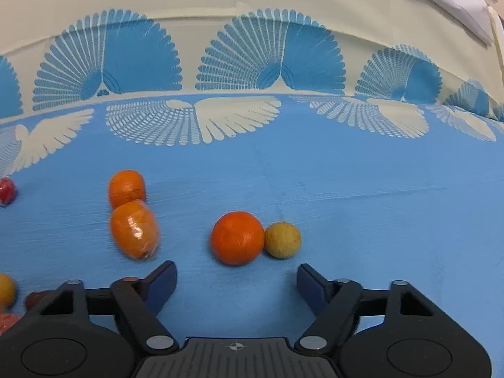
estimated width of the bare orange at (238, 234): 0.036 meters.
distance camera to the bare orange at (238, 234): 0.160 meters.
